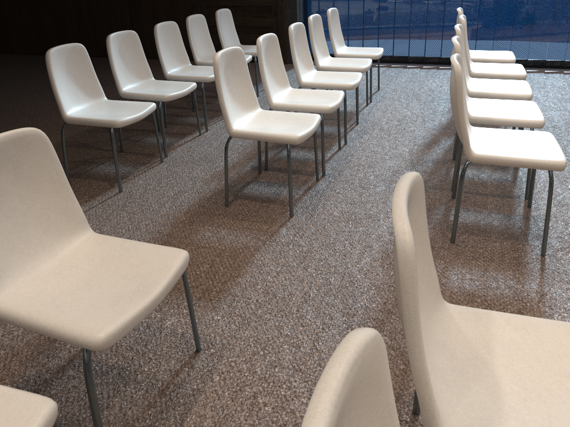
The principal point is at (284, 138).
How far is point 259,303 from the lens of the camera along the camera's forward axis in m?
2.08

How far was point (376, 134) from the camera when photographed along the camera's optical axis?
13.2 ft

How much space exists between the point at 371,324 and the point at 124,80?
2.72 m

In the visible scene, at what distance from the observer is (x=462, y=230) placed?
258 centimetres

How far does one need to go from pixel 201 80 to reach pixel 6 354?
104 inches

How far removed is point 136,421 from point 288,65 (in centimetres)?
560

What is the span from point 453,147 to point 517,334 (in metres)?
2.42

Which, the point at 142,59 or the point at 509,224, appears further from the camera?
the point at 142,59

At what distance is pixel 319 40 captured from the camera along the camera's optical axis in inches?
182

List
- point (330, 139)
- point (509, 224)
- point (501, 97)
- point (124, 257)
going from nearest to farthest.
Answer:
1. point (124, 257)
2. point (509, 224)
3. point (501, 97)
4. point (330, 139)

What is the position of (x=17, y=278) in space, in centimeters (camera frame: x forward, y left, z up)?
(150, 82, -43)

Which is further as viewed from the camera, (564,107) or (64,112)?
(564,107)

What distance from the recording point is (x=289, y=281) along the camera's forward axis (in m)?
2.22

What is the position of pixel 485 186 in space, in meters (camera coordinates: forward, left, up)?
(3.05, -1.25, -0.30)

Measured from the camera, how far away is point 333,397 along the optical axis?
22.1 inches

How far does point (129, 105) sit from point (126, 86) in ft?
1.56

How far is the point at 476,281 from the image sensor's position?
2175 millimetres

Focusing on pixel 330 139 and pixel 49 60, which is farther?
pixel 330 139

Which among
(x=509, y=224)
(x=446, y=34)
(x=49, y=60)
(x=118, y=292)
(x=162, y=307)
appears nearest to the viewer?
(x=118, y=292)

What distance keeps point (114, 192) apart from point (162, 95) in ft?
2.67

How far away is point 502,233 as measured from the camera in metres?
2.54

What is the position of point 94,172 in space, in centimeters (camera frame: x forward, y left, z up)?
(348, 136, -24)

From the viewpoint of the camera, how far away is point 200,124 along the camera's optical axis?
4.12 metres
